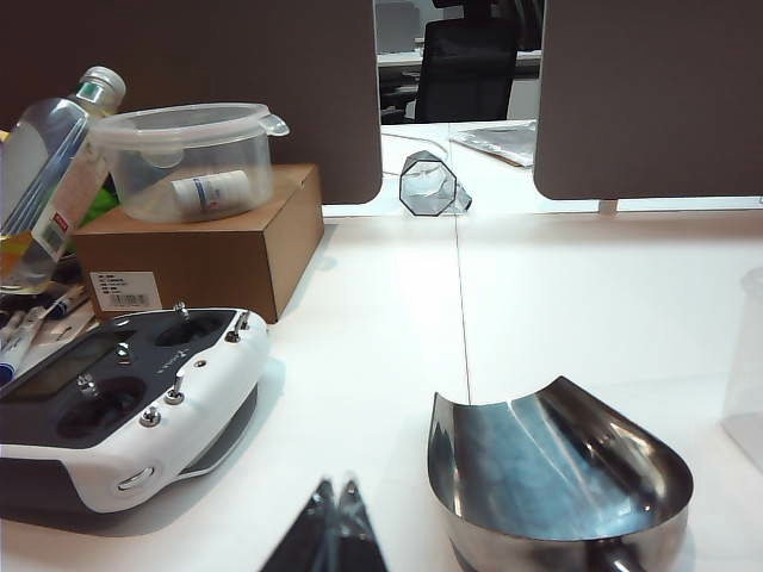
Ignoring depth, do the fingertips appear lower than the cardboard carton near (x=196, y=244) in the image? yes
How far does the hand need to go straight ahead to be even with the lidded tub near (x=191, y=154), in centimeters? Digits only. 38.8
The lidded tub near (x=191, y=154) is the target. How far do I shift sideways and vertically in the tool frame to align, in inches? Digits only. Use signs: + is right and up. (-6.4, -1.7)
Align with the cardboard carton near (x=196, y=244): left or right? left
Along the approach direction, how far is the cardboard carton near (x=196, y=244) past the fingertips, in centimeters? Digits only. 35.7
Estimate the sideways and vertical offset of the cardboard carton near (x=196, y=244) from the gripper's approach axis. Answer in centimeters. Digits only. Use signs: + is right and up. (-16.2, -11.4)
